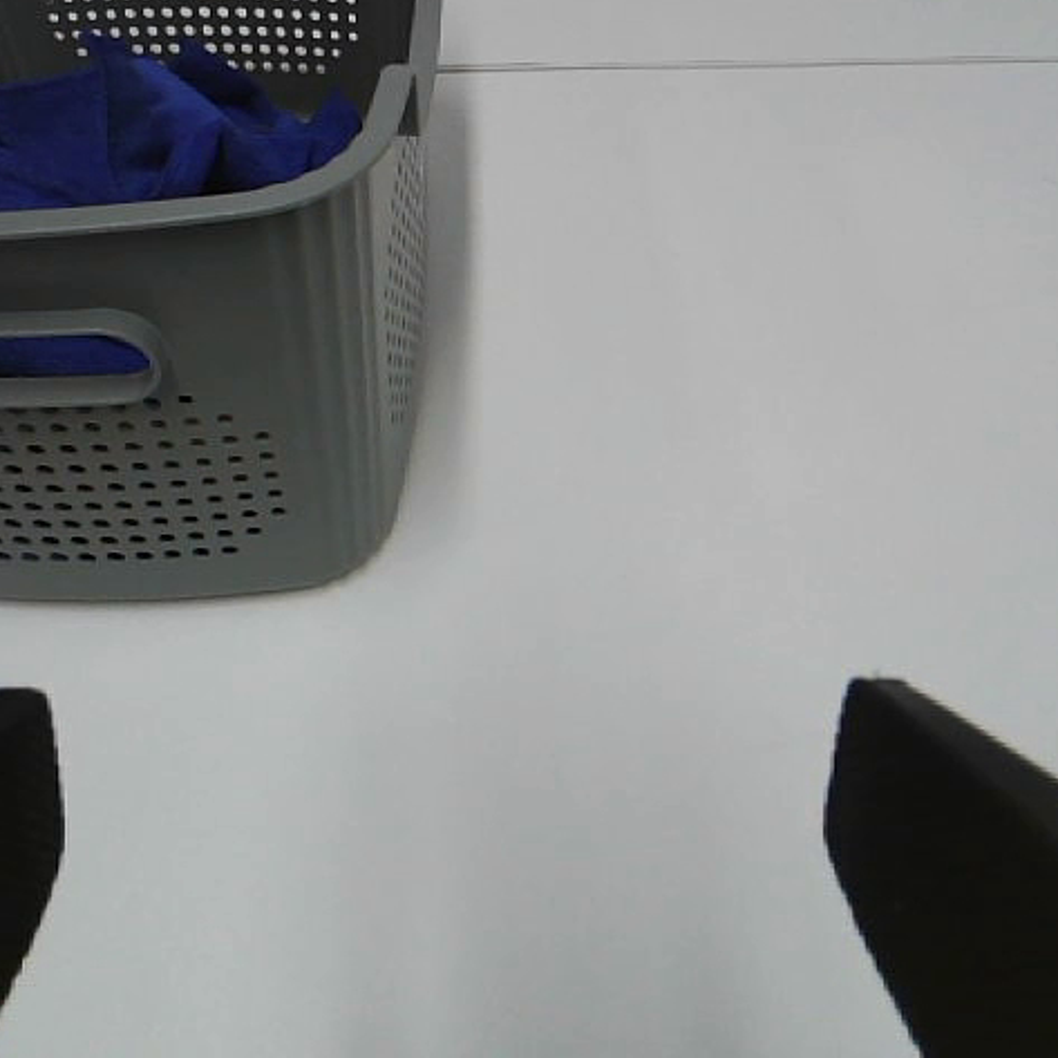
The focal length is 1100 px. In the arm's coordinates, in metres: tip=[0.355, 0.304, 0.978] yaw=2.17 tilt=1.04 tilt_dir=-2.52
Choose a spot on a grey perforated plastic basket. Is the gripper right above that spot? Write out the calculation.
Grey perforated plastic basket: at (90, 477)
Going straight down, the gripper lands: below the image
Gap right in the image ≈ -0.117 m
Gap up in the image ≈ 0.174 m
Image right, in the arm's axes = (cos(yaw), sin(yaw)) = (cos(2.17), sin(2.17)) = (-0.564, 0.826)
Image up, in the arm's axes = (-sin(yaw), cos(yaw)) = (-0.826, -0.564)
Move = gap right × image right + gap up × image up = -0.117 × (-0.564, 0.826) + 0.174 × (-0.826, -0.564) = (-0.078, -0.195) m
Target = tip + move = (0.355, 0.304) + (-0.078, -0.195) = (0.277, 0.109) m
Length of the move = √((-0.078)² + (-0.195)²) = 0.210 m
Lined up (within 0.02 m)? 0.210 ≥ 0.02, so no
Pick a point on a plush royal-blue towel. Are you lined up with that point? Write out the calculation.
Plush royal-blue towel: at (112, 119)
Going straight down, the gripper lands: below the image
Gap right in the image ≈ -0.134 m
Gap up in the image ≈ 0.335 m
Image right, in the arm's axes = (cos(yaw), sin(yaw)) = (cos(2.17), sin(2.17)) = (-0.564, 0.826)
Image up, in the arm's axes = (-sin(yaw), cos(yaw)) = (-0.826, -0.564)
Move = gap right × image right + gap up × image up = -0.134 × (-0.564, 0.826) + 0.335 × (-0.826, -0.564) = (-0.201, -0.300) m
Target = tip + move = (0.355, 0.304) + (-0.201, -0.300) = (0.154, 0.004) m
Length of the move = √((-0.201)² + (-0.300)²) = 0.361 m
Lined up (within 0.02 m)? 0.361 ≥ 0.02, so no
